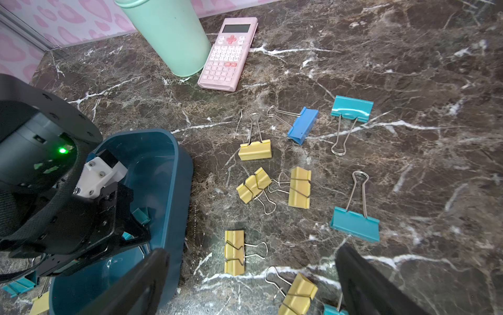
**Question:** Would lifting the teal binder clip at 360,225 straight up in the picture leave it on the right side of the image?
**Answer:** Yes

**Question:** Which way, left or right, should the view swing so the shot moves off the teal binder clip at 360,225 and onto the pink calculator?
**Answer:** Left

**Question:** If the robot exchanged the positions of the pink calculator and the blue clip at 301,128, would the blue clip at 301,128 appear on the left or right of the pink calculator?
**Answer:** Left

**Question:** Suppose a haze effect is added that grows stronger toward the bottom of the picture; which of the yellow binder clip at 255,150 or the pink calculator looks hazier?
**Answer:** The yellow binder clip

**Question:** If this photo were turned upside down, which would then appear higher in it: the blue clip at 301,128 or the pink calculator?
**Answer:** The blue clip

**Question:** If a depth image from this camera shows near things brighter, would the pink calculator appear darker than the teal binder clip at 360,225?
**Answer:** Yes

